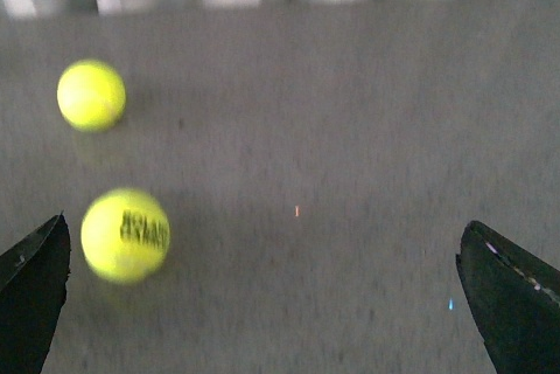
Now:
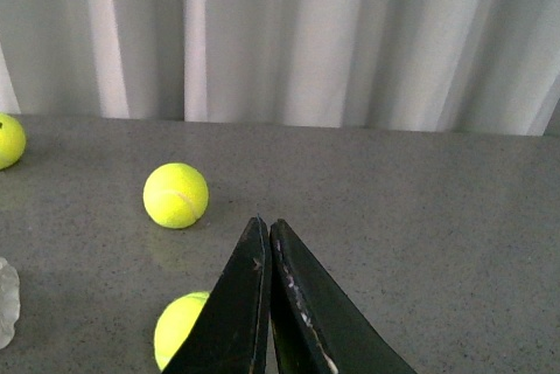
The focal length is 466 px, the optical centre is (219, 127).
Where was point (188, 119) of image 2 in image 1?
[101, 10]
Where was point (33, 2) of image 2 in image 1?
out of view
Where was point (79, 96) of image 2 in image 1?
out of view
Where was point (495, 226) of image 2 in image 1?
[403, 90]
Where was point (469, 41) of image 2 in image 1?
out of view
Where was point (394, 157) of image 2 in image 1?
[313, 30]
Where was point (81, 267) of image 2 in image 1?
[4, 178]
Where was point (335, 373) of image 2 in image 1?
on the gripper
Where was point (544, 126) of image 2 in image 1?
out of view
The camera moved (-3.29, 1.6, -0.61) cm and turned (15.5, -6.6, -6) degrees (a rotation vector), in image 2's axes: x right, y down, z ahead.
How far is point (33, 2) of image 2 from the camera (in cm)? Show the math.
In image 1: out of view, so can't triangulate
Depth ≈ 64.1 cm
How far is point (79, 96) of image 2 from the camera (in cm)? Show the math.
In image 1: out of view, so can't triangulate
Depth ≈ 73.6 cm
